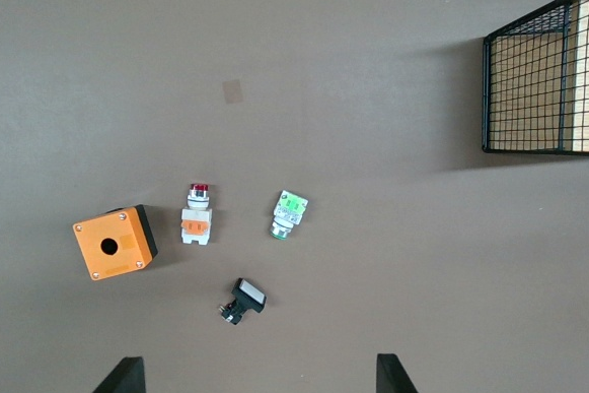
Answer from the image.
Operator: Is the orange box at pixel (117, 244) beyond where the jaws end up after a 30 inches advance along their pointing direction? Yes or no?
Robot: no
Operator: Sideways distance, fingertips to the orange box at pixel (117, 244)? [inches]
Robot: Lining my fingers up with the orange box at pixel (117, 244) takes a sideways move of 8.3 inches to the left.
